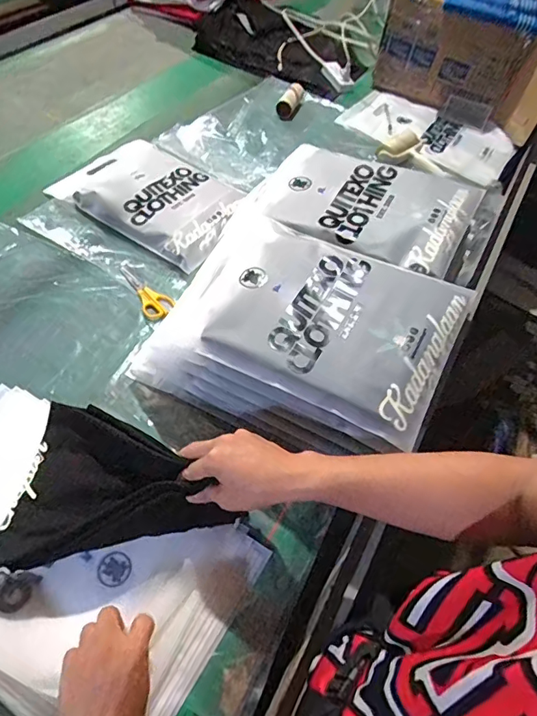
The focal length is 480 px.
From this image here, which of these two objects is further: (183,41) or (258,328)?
(183,41)

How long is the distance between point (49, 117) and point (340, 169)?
0.703 m

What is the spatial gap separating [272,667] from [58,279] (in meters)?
0.644

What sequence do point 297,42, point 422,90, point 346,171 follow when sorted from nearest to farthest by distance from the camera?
1. point 346,171
2. point 422,90
3. point 297,42

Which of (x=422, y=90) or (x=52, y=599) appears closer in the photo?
(x=52, y=599)

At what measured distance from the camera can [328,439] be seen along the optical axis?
1.906 feet

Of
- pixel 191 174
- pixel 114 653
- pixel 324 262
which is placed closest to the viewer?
pixel 114 653

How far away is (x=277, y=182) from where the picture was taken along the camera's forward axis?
79.2 centimetres

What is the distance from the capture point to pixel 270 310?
603 millimetres

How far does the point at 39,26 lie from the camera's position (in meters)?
1.332

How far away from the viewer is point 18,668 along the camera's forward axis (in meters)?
0.474

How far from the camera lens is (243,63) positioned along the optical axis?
134.3 centimetres

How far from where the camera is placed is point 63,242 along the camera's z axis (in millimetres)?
843

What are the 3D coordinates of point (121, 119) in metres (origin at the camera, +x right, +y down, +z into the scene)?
(-0.331, -0.538, 1.085)

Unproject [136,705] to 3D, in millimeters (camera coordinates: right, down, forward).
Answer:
(-111, 292, 405)

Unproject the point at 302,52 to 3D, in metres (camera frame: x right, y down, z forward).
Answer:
(0.096, -0.861, 1.358)

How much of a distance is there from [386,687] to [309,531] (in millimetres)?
249

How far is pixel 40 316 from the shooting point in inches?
29.53

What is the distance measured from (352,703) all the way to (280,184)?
682 millimetres

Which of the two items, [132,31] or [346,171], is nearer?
[346,171]

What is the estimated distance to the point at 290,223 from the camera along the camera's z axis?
2.303 ft

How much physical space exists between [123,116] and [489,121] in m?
0.917

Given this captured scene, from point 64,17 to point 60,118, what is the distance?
1.861ft
